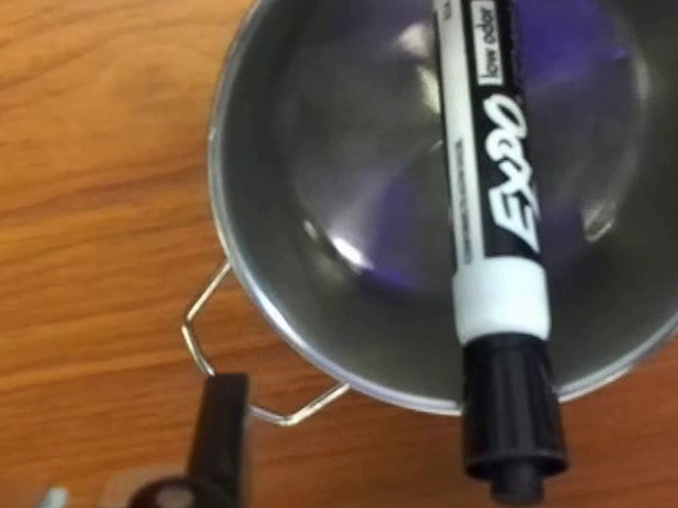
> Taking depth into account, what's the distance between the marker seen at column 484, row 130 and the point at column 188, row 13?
Between the marker seen at column 484, row 130 and the point at column 188, row 13, the distance is 9.7 cm.
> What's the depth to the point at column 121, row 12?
In this image, the depth of the point at column 121, row 12 is roughly 24.3 cm.
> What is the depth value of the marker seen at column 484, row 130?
From the viewpoint of this photo, the marker seen at column 484, row 130 is 17.8 cm away.
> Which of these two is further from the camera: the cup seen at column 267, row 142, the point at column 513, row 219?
When the cup seen at column 267, row 142 and the point at column 513, row 219 are compared by camera distance, the farther is the cup seen at column 267, row 142.
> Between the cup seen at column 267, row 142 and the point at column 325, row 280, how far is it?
The segment joining the point at column 325, row 280 and the cup seen at column 267, row 142 has a length of 3.5 cm.
